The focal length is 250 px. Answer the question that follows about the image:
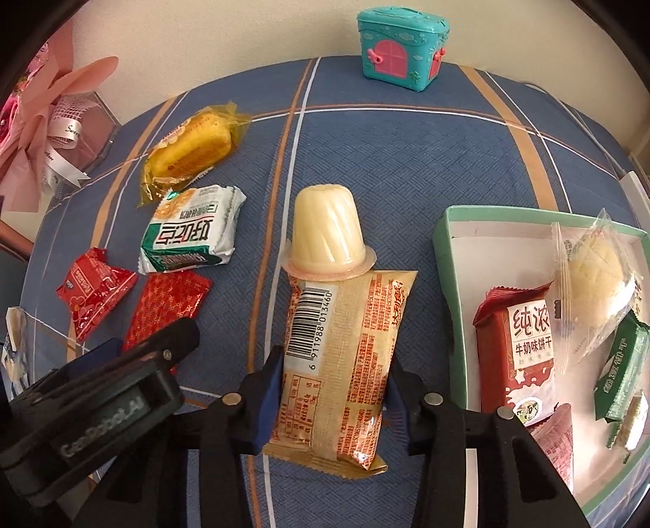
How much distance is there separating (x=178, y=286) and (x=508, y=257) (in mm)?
212

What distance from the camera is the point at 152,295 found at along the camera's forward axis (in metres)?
0.143

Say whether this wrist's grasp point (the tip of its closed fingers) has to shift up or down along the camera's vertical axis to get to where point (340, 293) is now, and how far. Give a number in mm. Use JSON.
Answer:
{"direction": "up", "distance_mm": 33}

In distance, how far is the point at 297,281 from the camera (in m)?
0.111

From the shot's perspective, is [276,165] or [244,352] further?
[276,165]

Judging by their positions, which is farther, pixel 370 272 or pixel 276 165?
pixel 276 165

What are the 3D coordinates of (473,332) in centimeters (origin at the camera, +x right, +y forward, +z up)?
(7.9, 11.8, -2.6)

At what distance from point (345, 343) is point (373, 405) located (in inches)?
1.09

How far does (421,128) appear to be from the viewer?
162mm

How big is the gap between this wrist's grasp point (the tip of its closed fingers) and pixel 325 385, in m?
0.036

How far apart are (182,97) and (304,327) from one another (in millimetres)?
389

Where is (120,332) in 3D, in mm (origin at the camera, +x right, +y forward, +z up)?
(-166, 145, -37)

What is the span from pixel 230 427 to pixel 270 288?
0.288 feet

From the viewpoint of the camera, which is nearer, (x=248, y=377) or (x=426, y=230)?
(x=248, y=377)

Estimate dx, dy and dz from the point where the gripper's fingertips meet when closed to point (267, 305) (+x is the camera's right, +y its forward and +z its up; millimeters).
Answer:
(-36, 9, 26)

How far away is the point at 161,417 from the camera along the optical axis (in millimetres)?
61

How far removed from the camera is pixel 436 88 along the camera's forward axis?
183 millimetres

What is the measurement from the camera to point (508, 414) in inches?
2.41

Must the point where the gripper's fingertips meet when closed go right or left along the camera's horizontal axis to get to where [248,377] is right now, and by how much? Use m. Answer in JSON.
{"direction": "left", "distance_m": 0.032}

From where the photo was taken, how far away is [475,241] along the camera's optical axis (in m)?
0.131

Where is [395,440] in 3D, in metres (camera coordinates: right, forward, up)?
(0.035, 0.110, -0.081)

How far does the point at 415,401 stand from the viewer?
0.077m

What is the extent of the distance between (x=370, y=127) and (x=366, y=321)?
156 millimetres

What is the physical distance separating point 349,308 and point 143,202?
175mm

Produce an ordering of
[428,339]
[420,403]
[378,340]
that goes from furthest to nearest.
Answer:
1. [428,339]
2. [378,340]
3. [420,403]

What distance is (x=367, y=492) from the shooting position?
102 millimetres

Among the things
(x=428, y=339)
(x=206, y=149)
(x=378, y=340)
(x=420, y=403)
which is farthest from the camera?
(x=206, y=149)
